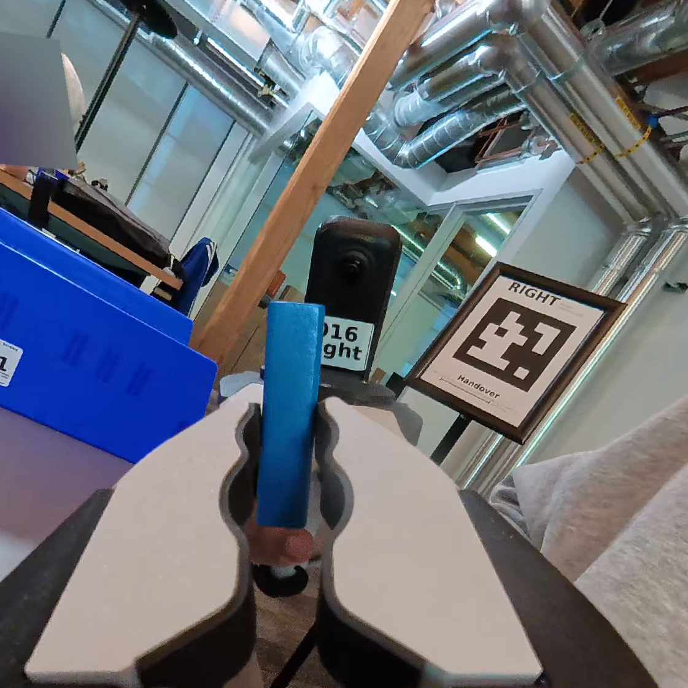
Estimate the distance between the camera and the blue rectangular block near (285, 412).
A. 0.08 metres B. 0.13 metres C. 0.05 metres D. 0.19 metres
B
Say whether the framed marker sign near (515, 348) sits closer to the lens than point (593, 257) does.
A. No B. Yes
B
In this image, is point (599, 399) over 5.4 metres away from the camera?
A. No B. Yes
A
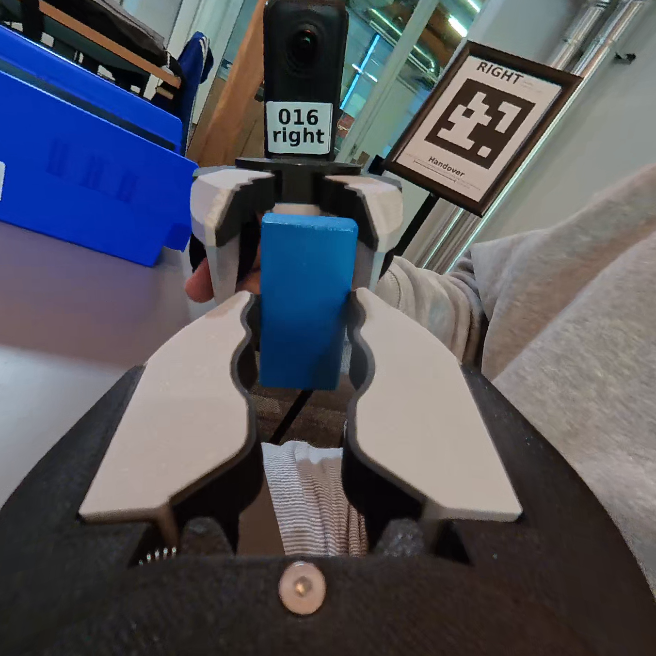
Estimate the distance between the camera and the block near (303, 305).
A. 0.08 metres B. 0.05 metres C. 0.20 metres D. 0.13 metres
D
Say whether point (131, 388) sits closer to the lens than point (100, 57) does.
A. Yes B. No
A
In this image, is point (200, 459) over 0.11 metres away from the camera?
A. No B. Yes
A
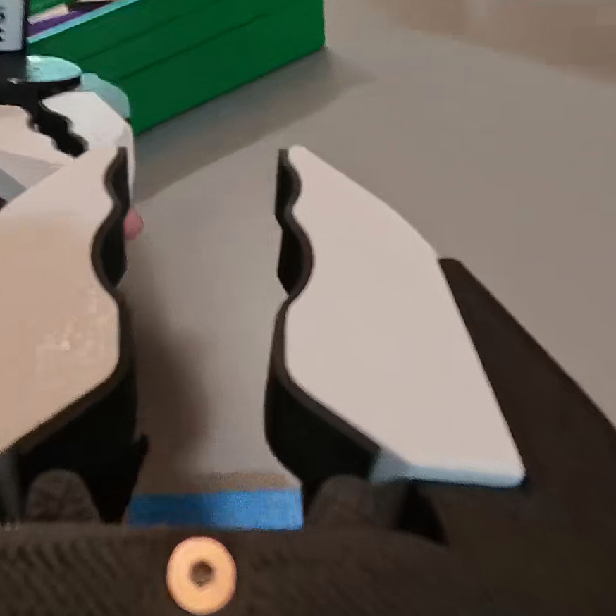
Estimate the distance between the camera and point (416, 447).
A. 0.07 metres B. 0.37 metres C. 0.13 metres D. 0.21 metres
A
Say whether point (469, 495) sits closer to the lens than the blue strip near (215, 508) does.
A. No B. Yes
B
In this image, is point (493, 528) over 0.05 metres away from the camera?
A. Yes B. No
A
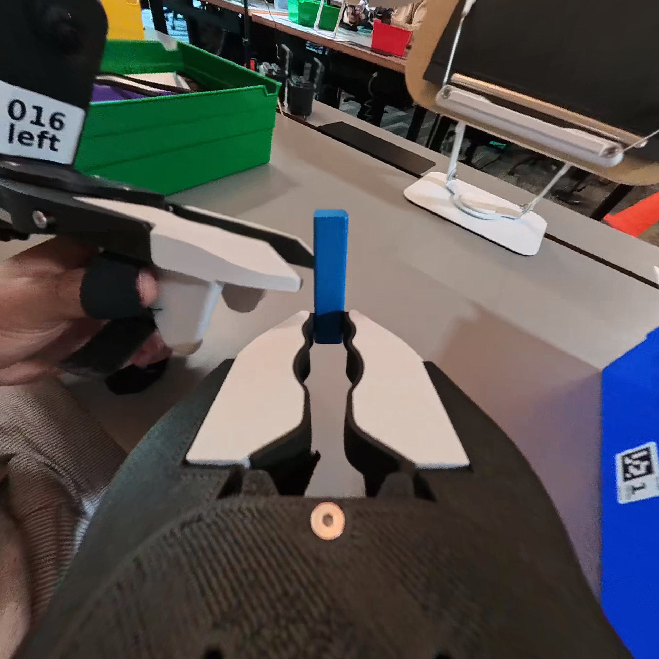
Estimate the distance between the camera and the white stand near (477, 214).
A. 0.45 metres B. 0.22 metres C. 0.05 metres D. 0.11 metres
A
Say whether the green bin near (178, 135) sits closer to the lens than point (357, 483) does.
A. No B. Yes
A
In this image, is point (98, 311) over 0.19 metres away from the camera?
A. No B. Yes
A
